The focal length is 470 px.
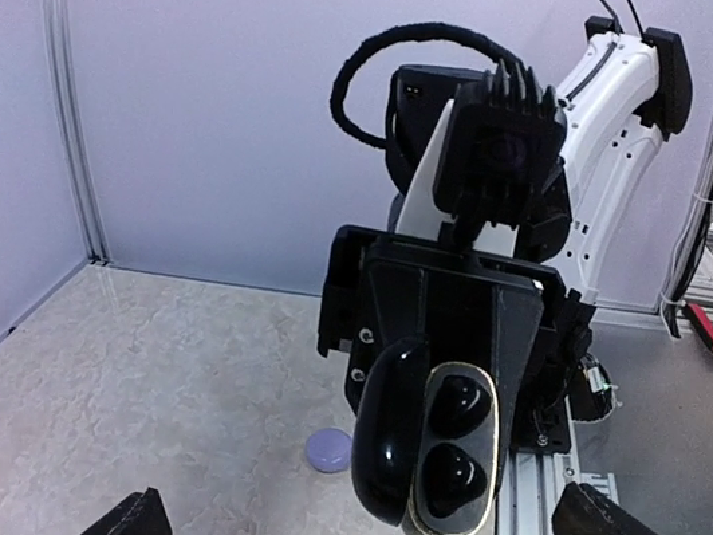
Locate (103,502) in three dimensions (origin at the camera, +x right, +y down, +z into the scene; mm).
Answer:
(-249, 228, 380)

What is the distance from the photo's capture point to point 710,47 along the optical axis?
0.467m

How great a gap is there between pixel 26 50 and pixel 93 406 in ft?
1.864

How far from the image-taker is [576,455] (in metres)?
0.442

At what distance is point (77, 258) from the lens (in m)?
0.791

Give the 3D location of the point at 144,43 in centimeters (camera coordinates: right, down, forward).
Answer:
(-32.8, -35.0, 63.0)

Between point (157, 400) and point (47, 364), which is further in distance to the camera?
point (47, 364)

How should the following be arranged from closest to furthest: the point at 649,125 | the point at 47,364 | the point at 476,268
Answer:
the point at 476,268
the point at 649,125
the point at 47,364

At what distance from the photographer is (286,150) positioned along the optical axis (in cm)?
68.0

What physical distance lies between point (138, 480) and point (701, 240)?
30.94 inches

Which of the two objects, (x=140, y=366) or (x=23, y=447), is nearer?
(x=23, y=447)

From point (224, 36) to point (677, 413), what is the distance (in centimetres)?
78.9

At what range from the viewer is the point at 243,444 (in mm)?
460

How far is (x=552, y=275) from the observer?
0.622 feet

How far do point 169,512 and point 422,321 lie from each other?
14.52 inches

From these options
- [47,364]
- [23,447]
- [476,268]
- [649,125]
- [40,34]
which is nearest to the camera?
[476,268]

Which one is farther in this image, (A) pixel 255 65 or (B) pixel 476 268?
(A) pixel 255 65

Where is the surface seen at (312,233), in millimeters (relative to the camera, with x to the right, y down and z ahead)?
(-68, -52, 739)

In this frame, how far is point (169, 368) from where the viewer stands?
556 millimetres

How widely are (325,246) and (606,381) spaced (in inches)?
18.07

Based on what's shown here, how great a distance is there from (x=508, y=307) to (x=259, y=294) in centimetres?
57.6

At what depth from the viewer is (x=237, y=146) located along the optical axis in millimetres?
691

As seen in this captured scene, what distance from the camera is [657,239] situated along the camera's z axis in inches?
24.30
